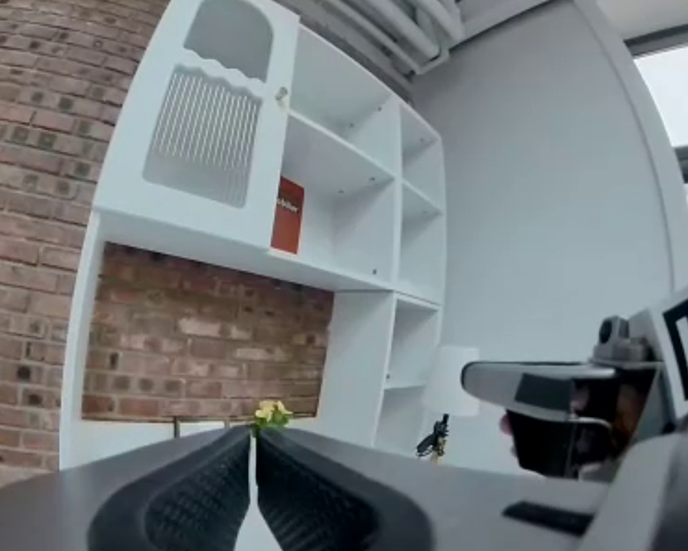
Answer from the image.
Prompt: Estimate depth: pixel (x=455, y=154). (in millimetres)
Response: Roughly 1412 millimetres

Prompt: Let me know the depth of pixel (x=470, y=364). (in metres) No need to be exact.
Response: Roughly 0.21 metres

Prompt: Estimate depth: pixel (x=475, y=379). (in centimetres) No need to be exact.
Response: Roughly 20 centimetres

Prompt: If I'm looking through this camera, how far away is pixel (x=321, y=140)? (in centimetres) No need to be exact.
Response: Roughly 66 centimetres

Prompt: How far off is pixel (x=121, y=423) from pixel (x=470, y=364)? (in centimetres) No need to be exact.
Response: Roughly 69 centimetres

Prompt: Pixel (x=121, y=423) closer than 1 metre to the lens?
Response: Yep

